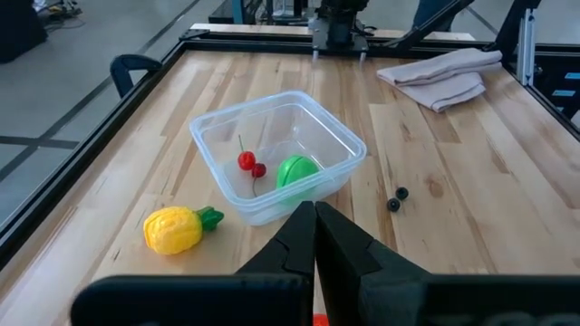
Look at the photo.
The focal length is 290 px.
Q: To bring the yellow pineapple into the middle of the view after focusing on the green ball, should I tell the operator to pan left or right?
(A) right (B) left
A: (B) left
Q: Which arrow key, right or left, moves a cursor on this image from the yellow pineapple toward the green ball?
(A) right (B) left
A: (A) right
